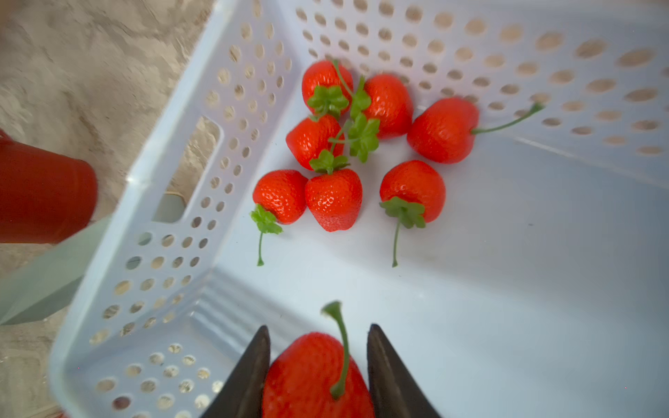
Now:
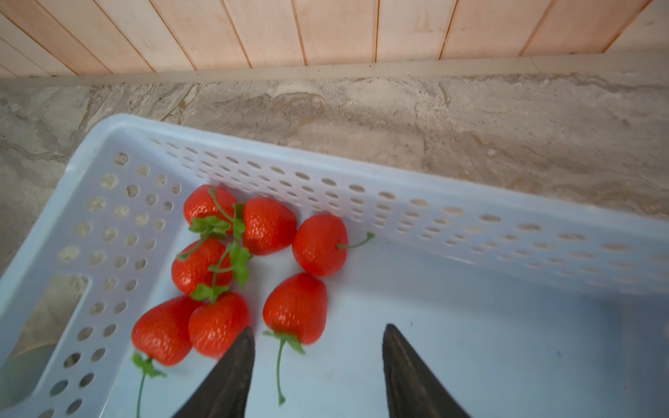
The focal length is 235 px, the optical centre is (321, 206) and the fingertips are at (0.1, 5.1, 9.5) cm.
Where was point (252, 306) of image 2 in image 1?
[365, 186]
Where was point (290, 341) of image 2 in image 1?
[410, 215]
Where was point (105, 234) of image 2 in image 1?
[236, 90]
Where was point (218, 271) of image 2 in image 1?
[339, 142]
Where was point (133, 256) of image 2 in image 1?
[251, 123]
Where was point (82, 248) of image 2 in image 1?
[221, 97]
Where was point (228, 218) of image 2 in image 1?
[349, 93]
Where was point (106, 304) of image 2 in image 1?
[229, 163]
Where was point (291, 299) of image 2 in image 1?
[417, 174]
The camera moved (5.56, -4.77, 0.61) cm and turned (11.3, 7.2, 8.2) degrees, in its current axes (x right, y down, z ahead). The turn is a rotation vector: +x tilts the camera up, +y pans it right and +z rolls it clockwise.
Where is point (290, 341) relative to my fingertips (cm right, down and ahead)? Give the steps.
Same point in image 1: (410, 215)
Lens distortion: small
With the camera's turn undone = (410, 215) rotated by (-11.3, -7.2, -8.2) degrees = (383, 250)
Parallax in x = 383 − 290 = 93 px
Pixels from centre = 383 − 321 = 62 px
Depth = (focal length × move right − pixels from centre × move ahead) ÷ parallax = (235 × 5.56 − 62 × 0.61) ÷ 93 = (1306.6 − 37.82) ÷ 93 = 1268.78 ÷ 93 = 13.6 cm
Right of the camera ≈ -1.8 cm
Down from the camera ≈ 7.3 cm
From the fingertips = (right, down, depth) − fingertips = (-1.8, 7.3, 13.6) − (0.1, 5.1, 9.5) = (-1.9, 2.2, 4.1) cm
If I closed now, would that point be between the fingertips? no
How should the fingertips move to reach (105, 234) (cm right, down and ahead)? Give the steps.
Same point in image 1: (236, 90)
Lens distortion: small
With the camera's turn undone = (236, 90) rotated by (-11.3, -7.2, -8.2) degrees = (196, 153)
Parallax in x = 196 − 105 = 91 px
Pixels from centre = 196 − 321 = -125 px
Depth = (focal length × move right − pixels from centre × move ahead) ÷ parallax = (235 × 5.56 − (-125) × 0.61) ÷ 91 = (1306.6 − (-76.25)) ÷ 91 = 1382.85 ÷ 91 = 15.2 cm
Right of the camera = (x − centre x) × depth ÷ focal length = (105 − 321) × 15.2 ÷ 235 = -14.0 cm
Down from the camera = (y − centre y) × depth ÷ focal length = (234 − 206) × 15.2 ÷ 235 = 1.8 cm
From the fingertips = (right, down, depth) − fingertips = (-14.0, 1.8, 15.2) − (0.1, 5.1, 9.5) = (-14.1, -3.3, 5.7) cm
If I closed now, would that point be between the fingertips? no
